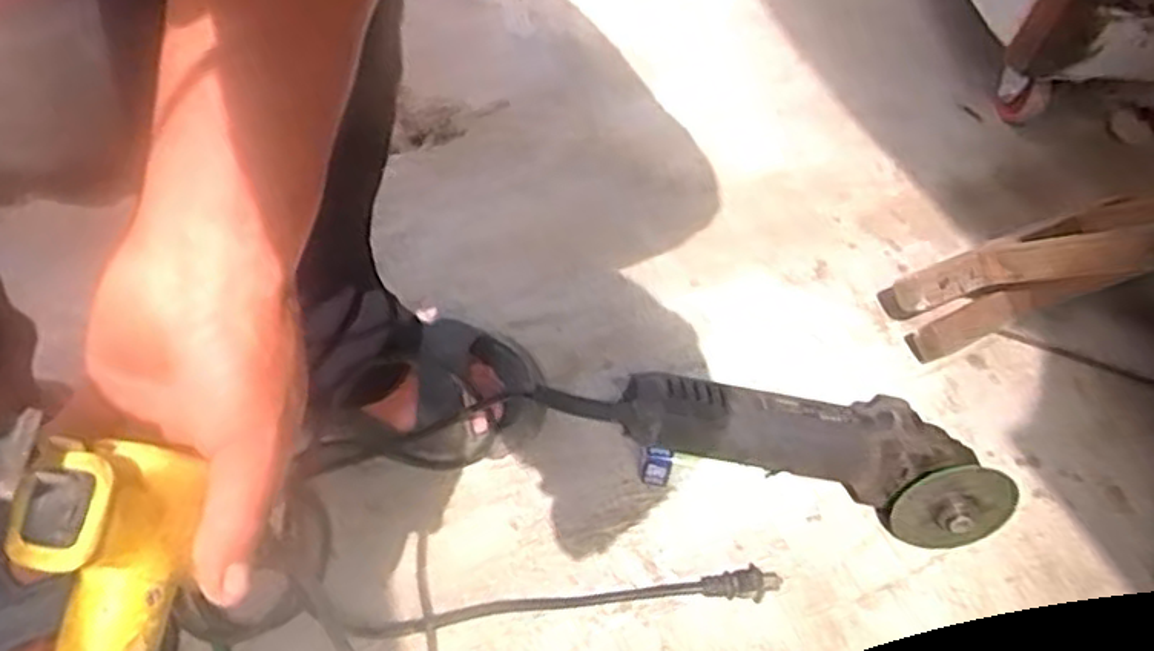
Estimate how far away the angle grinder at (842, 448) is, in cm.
68.1
